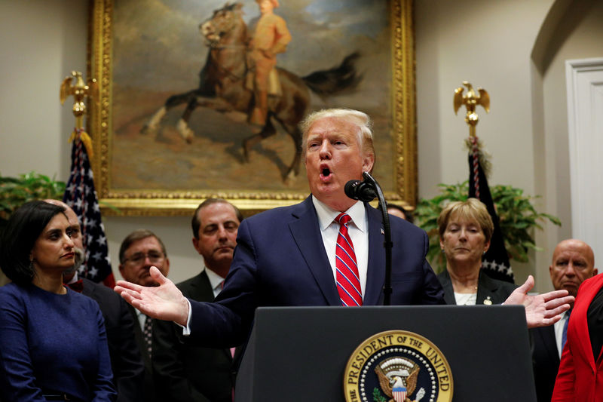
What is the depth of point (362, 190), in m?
2.27
